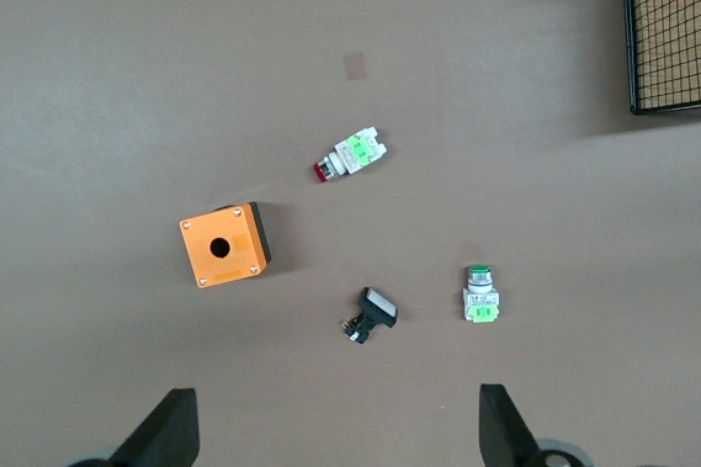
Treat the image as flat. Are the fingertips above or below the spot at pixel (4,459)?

above

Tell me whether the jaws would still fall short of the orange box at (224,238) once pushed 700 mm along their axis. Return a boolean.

false

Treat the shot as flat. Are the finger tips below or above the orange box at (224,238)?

below

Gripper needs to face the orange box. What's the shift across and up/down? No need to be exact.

left: 148 mm / up: 8 mm

